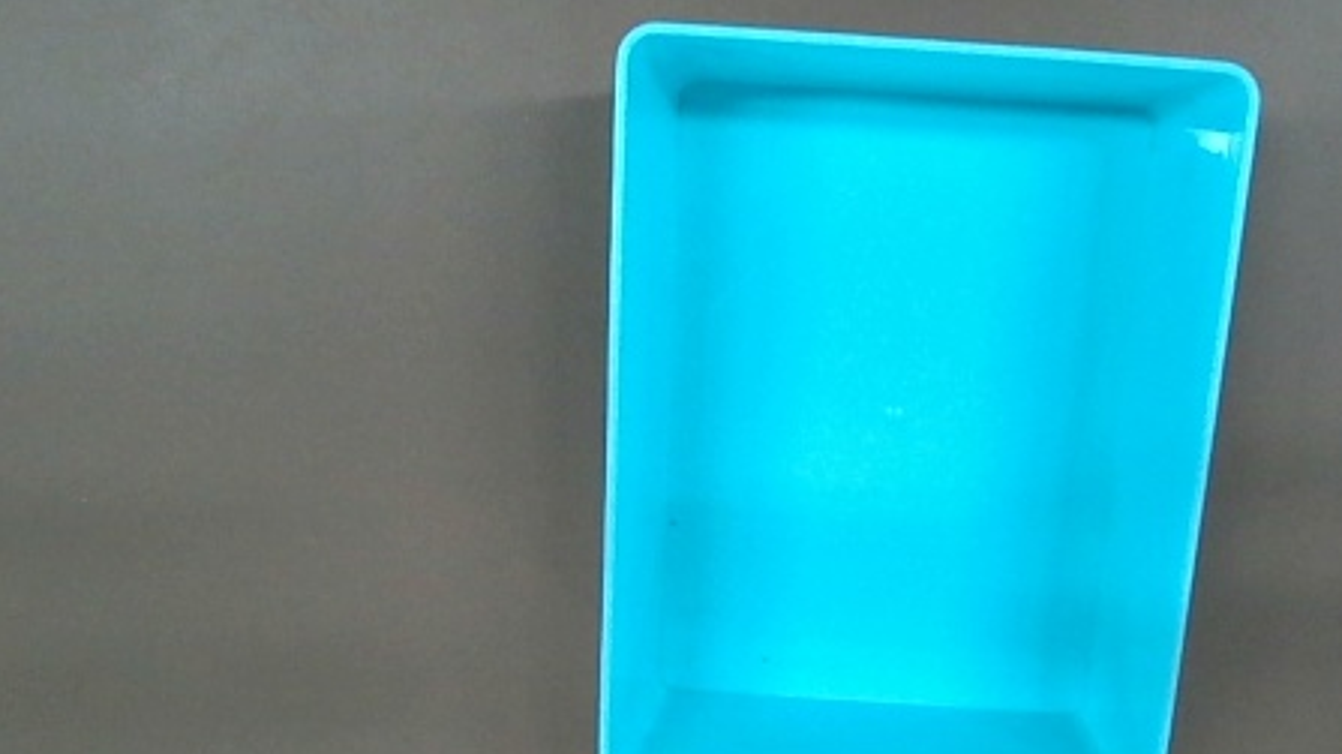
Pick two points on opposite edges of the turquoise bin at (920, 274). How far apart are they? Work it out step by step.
Physical size ≈ 23.5 cm
Edge pixels: (611, 413), (1207, 449)
Size in pixels = √((1207 − 611)² + (449 − 413)²) = 597 px
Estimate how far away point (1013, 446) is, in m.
0.550
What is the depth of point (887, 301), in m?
0.536
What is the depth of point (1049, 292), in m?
0.535
